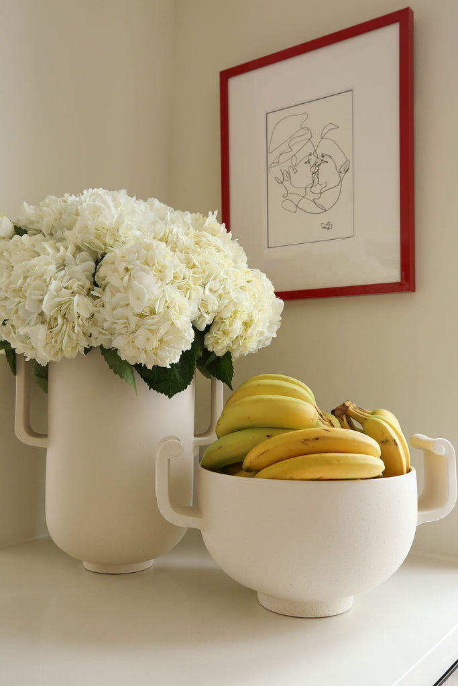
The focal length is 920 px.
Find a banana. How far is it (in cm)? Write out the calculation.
Pixel: (309, 446)
Endpoints: (247, 454), (375, 440)
Apparent span = sqrt((375 - 247)**2 + (454 - 440)**2) = 129 px
Actual span ~ 17.0 cm
Distance from the camera = focal length * actual span / apparent span = 920 * 17.0 / 129 = 121.2 cm
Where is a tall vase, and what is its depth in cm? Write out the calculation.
Pixel: (110, 460)
Endpoints: (89, 353), (131, 571)
Apparent span = sqrt((131 - 89)**2 + (571 - 353)**2) = 222 px
Actual span ~ 34.0 cm
Distance from the camera = focal length * actual span / apparent span = 920 * 34.0 / 222 = 140.9 cm
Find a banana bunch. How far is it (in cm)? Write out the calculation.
Pixel: (302, 435)
Endpoints: (216, 427), (407, 448)
Apparent span = sqrt((407 - 216)**2 + (448 - 427)**2) = 192 px
Actual span ~ 26.8 cm
Distance from the camera = focal length * actual span / apparent span = 920 * 26.8 / 192 = 128.4 cm
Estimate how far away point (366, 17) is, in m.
1.629
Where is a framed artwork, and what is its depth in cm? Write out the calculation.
Pixel: (324, 162)
Endpoints: (316, 295), (331, 34)
Apparent span = sqrt((331 - 316)**2 + (295 - 34)**2) = 261 px
Actual span ~ 47.1 cm
Distance from the camera = focal length * actual span / apparent span = 920 * 47.1 / 261 = 166.0 cm
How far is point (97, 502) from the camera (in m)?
1.394
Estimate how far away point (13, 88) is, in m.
1.626
